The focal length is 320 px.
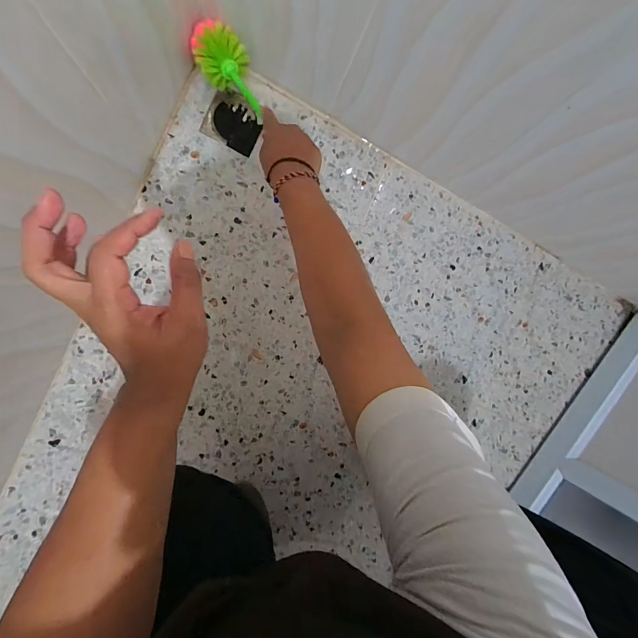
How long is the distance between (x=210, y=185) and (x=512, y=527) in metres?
0.642

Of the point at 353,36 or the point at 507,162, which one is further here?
the point at 507,162

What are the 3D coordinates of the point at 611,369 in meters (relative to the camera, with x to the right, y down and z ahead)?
(0.656, 0.113, 0.715)

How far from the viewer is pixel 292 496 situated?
676mm

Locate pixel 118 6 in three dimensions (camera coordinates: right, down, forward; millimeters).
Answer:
(-224, -349, 357)

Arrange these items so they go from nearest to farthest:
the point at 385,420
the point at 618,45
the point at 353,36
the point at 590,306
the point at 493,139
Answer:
the point at 385,420, the point at 618,45, the point at 353,36, the point at 493,139, the point at 590,306

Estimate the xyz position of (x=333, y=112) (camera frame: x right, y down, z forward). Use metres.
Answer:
(0.028, -0.392, 0.607)

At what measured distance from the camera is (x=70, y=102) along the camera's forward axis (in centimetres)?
33.8

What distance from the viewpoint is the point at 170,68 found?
1.675 ft

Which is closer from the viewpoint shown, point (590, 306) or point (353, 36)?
point (353, 36)

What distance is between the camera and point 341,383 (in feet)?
0.987

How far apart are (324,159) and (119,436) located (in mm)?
593

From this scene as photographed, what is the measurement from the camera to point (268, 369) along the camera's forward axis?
2.123 ft

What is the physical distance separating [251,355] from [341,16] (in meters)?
0.546

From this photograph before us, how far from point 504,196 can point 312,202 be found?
482 millimetres

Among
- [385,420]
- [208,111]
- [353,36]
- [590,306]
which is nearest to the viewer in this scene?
[385,420]

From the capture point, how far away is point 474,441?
27.4cm

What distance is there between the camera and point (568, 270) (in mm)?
759

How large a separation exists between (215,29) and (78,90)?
0.273m

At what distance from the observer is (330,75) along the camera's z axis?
1.709ft

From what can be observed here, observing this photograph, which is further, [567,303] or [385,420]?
[567,303]

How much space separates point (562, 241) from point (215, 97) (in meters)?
0.788

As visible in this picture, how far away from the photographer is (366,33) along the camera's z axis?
428 mm
